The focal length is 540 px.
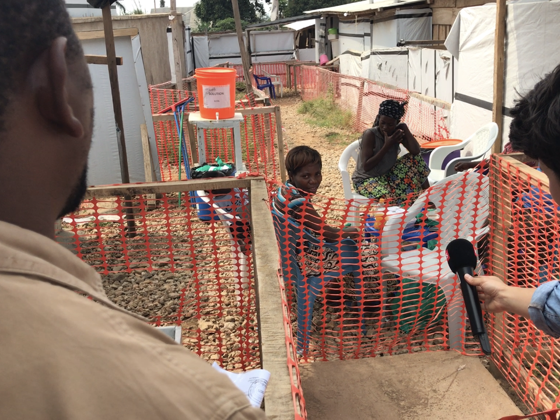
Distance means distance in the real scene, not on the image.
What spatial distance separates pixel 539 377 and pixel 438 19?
44.3ft

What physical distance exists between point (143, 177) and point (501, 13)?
5577 millimetres

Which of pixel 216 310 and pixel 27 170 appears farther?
pixel 216 310

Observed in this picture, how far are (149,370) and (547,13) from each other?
7473mm

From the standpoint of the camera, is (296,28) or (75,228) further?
(296,28)

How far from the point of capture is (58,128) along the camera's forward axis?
846mm

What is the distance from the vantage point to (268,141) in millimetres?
11082

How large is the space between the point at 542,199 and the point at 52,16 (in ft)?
8.97

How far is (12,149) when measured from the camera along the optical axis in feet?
2.59

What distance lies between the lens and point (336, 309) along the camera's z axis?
4504mm

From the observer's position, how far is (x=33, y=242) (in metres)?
0.73

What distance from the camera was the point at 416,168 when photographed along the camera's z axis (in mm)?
5904

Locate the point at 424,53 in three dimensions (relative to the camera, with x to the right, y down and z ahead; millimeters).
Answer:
(3326, -3578, 12314)

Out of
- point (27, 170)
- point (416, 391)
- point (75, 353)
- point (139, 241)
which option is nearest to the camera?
point (75, 353)

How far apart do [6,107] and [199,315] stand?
11.7 ft

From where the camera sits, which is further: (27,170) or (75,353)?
(27,170)

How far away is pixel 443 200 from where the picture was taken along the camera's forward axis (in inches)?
141

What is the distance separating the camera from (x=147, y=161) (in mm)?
7880

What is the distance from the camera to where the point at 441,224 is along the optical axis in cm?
399

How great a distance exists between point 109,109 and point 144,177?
47.3 inches

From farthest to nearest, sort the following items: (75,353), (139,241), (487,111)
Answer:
1. (487,111)
2. (139,241)
3. (75,353)

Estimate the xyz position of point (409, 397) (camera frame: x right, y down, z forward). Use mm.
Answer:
(830, 1198, 3434)

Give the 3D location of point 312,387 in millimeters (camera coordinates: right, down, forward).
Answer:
(212, 1154, 3521)
